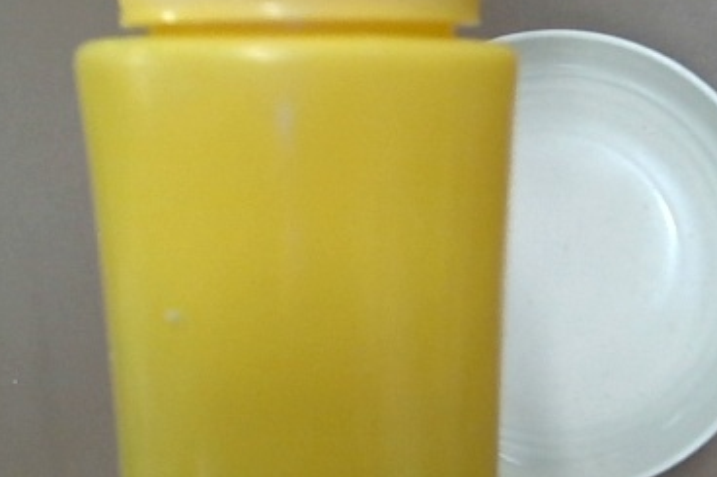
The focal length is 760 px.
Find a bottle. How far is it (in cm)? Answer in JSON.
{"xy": [295, 359], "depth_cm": 7.3}
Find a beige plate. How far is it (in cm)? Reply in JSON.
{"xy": [653, 281], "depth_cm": 32.1}
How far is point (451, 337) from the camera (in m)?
0.08
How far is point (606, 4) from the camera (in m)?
0.33
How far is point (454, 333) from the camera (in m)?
0.08
